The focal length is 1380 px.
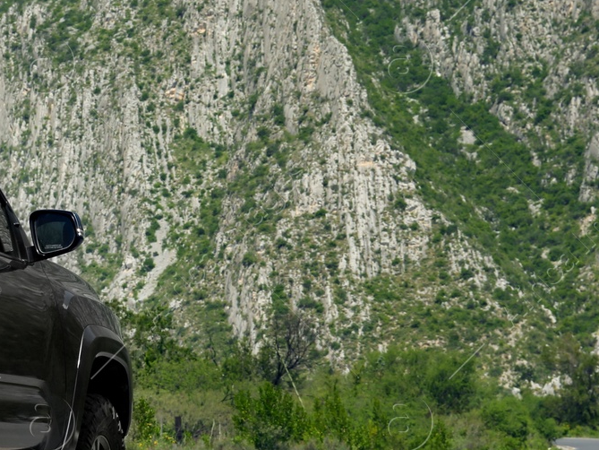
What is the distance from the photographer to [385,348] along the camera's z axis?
74911mm

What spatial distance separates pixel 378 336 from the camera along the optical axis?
76.0m

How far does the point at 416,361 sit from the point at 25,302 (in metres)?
61.4

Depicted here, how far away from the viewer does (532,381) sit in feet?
261

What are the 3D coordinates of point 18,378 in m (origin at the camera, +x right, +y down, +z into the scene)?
(-1.30, 0.71, 6.31)

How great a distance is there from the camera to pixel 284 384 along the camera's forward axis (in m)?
65.9

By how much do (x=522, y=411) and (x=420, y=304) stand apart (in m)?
13.8

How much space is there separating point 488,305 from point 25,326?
74373mm

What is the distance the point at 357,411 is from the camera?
46.5 meters

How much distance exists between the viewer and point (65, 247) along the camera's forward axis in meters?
6.77

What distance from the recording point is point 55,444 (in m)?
6.64

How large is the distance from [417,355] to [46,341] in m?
62.4

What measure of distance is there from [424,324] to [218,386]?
119 ft

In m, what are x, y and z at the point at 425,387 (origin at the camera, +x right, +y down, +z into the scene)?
(5.86, 7.58, 64.51)

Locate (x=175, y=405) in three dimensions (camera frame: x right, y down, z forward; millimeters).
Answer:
(-3273, 4778, 36283)

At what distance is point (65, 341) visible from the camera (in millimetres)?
6895

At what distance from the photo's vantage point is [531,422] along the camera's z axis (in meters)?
62.2
